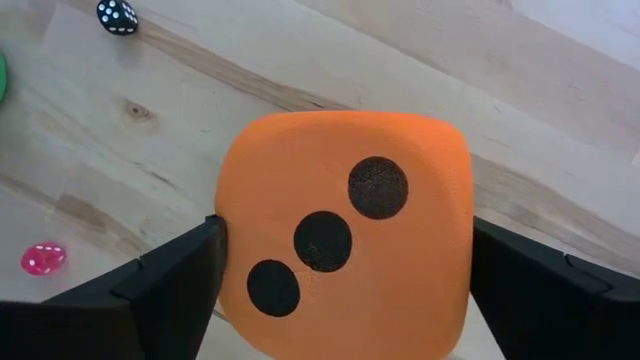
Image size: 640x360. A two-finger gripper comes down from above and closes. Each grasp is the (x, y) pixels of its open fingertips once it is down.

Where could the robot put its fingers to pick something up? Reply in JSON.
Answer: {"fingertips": [[19, 257], [76, 258]]}

